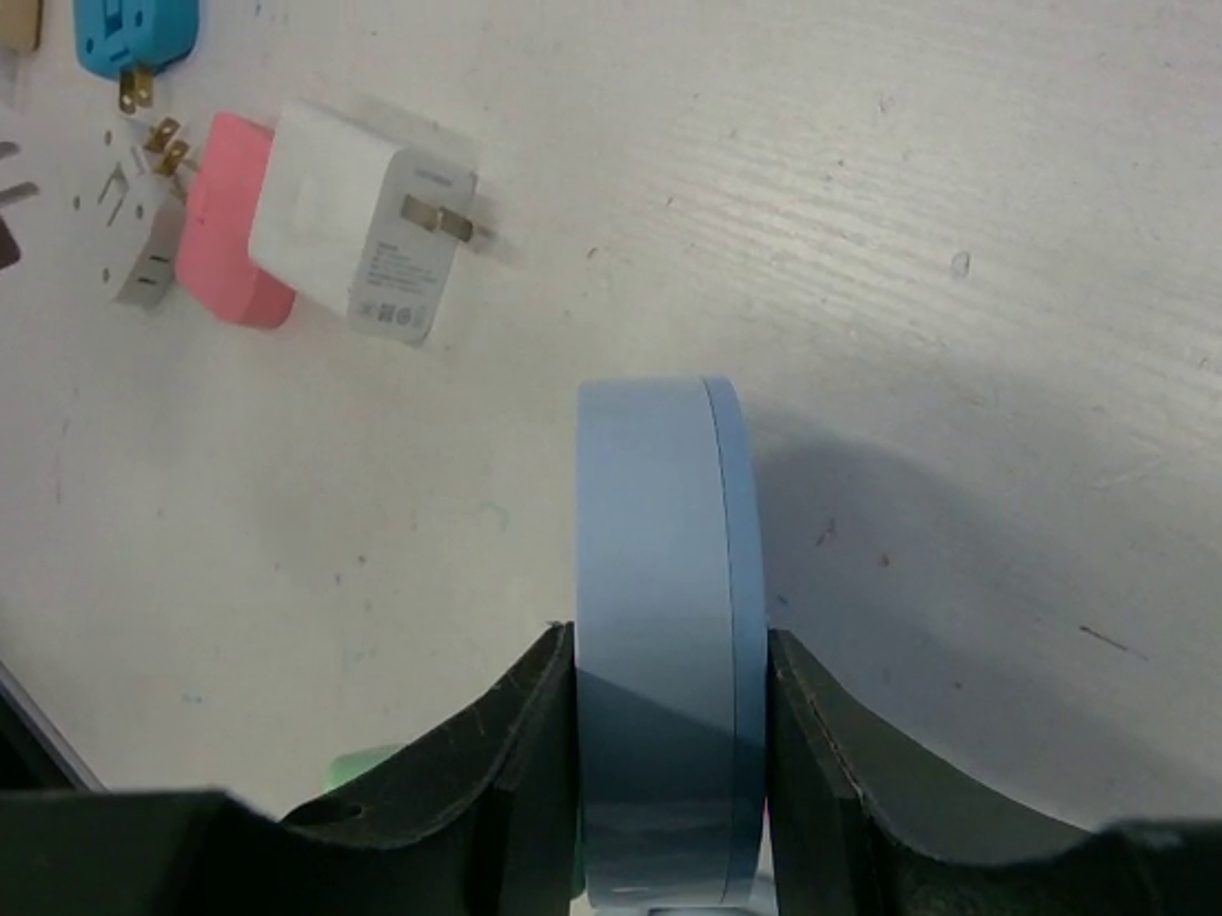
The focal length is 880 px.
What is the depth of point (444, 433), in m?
0.271
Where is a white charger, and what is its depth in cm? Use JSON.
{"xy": [362, 222], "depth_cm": 24.0}
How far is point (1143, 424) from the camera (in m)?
0.167
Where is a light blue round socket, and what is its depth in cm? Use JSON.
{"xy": [673, 630], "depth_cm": 12.3}
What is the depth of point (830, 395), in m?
0.201
